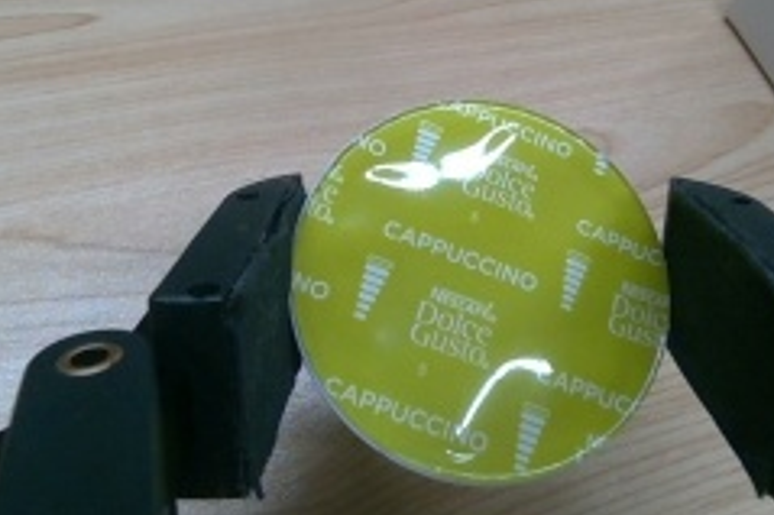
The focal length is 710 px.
I'm wondering whether the yellow-lidded coffee capsule at pixel (x=477, y=280) is less wide than 0.99 inches. Answer: No.
What is the distance between the camera and the yellow-lidded coffee capsule at pixel (x=477, y=280), in inches? Answer: 3.2 inches.
